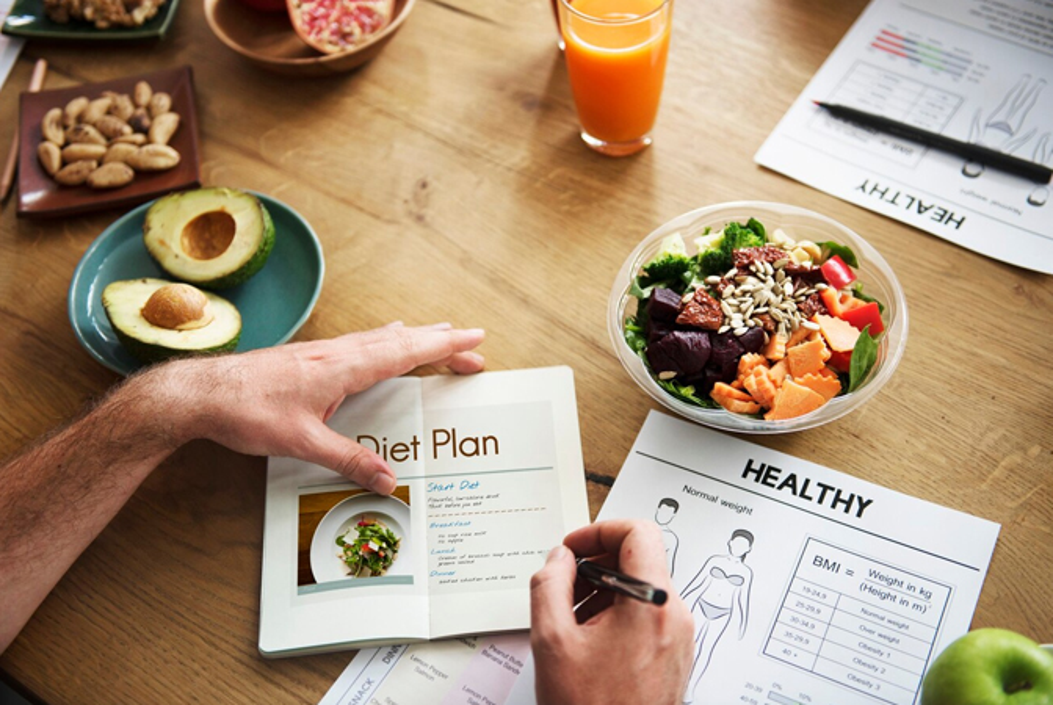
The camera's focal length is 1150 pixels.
Input: For the surface at column 944, row 494 and the black pen near column 945, row 144, which is farther from the camera?
Output: black pen near column 945, row 144
Input: In three-dimensional space, how far apart are the blue ceramic plate near column 254, row 298 and the black pen near column 945, row 144, in m? Just the number.
Output: 0.455
Input: I need the actual distance from the surface at column 378, row 16 to the clear plastic bowl near column 795, row 229, not the on-screen one. In m, please. Just the number.
Output: 0.342
Input: How far apart, point to point, are the surface at column 394, row 488 and the diet plan book near column 431, row 517, in m? Just the number.
Output: 0.027
Input: Report the depth value at the clear plastic bowl near column 795, row 229. In m, please. Just the number.
Output: 0.704
Input: The blue ceramic plate near column 254, row 298 is how far from the camera, in m? Just the number.
Output: 0.730
Input: Compute the norm of the vector from the surface at column 613, row 68 to the surface at column 944, row 494. In m, please. Just the number.
Output: 0.323
